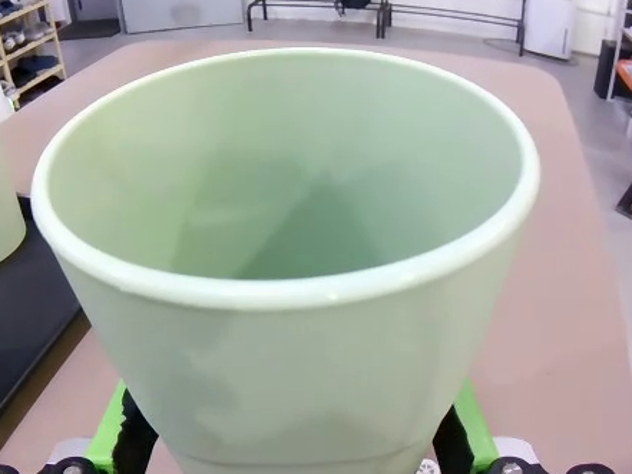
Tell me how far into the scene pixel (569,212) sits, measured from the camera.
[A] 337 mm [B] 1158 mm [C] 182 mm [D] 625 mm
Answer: A
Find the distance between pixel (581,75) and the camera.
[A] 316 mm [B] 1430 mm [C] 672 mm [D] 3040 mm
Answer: D
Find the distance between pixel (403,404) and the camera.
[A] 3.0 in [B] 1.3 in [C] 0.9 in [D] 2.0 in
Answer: A
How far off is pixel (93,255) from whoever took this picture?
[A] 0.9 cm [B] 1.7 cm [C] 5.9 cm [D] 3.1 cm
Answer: C
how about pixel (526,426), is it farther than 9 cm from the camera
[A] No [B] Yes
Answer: B
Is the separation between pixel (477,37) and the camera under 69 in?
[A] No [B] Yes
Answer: A
